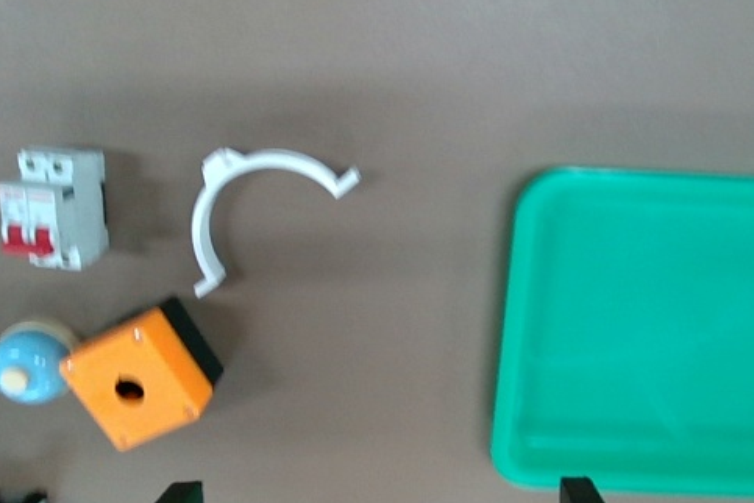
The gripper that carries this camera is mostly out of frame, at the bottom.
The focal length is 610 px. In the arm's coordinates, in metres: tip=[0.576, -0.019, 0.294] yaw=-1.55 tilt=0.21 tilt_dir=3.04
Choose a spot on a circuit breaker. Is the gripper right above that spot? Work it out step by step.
Circuit breaker: at (53, 208)
Spot straight below the gripper: (412, 220)
Offset right in the image: about -0.230 m
Offset up in the image: about 0.026 m
Image right, in the arm's axes = (cos(yaw), sin(yaw)) = (cos(-1.55), sin(-1.55)) = (0.021, -1.000)
Image up, in the arm's axes = (-sin(yaw), cos(yaw)) = (1.000, 0.021)
Move = offset right * image right + offset up * image up = -0.230 * (0.021, -1.000) + 0.026 * (1.000, 0.021) = (0.021, 0.231) m
New position = tip + move = (0.576, -0.019) + (0.021, 0.231) = (0.597, 0.212) m
Distance to move = sqrt(0.021^2 + 0.231^2) = 0.232 m
Lined up (within 0.02 m)? 0.232 >= 0.02, so no
